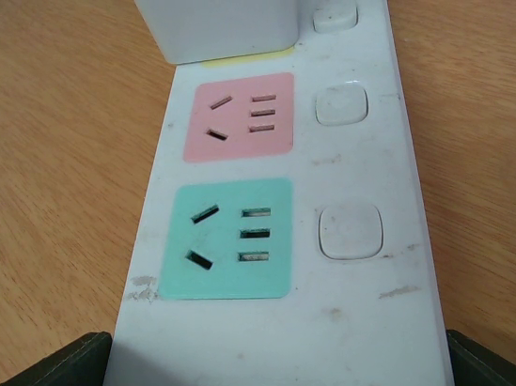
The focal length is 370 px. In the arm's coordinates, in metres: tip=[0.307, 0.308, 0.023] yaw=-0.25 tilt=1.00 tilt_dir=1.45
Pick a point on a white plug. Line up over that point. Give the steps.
White plug: pixel (193, 30)
Where the gripper would land: (269, 353)
Error right in the picture ≈ -0.019 m
Error up in the picture ≈ 0.095 m
Picture right, in the arm's axes = (cos(yaw), sin(yaw)) = (cos(-0.25), sin(-0.25)) = (0.969, -0.247)
Picture up, in the arm's axes = (-sin(yaw), cos(yaw)) = (0.247, 0.969)
Move = error right × picture right + error up × picture up = -0.019 × (0.969, -0.247) + 0.095 × (0.247, 0.969) = (0.005, 0.097) m
New position = tip + move = (0.307, 0.308) + (0.005, 0.097) = (0.312, 0.405) m
Length of the move = √(0.005² + 0.097²) = 0.097 m
Lined up before moving (within 0.02 m)? 0.097 ≥ 0.02, so no
